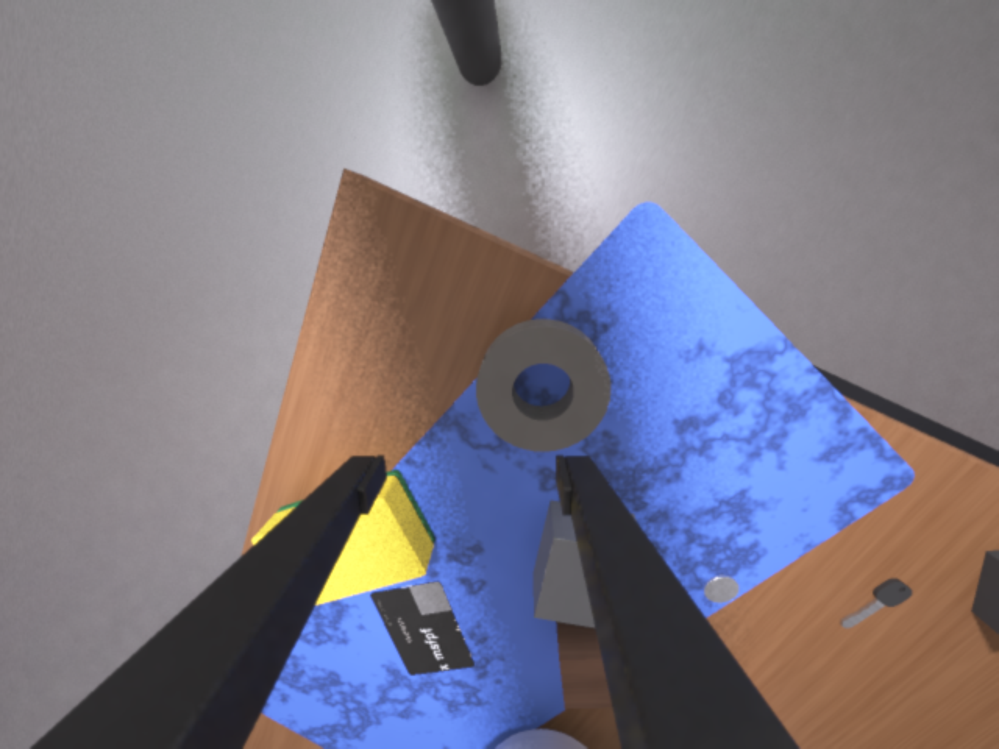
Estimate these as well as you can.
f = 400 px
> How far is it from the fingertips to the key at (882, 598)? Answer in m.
0.322
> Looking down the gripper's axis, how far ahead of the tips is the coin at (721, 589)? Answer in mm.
120
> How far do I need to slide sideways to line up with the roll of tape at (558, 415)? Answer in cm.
right by 3.6
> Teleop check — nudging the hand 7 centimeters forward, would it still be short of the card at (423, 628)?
yes
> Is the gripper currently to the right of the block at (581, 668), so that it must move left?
no
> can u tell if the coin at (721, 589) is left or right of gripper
right
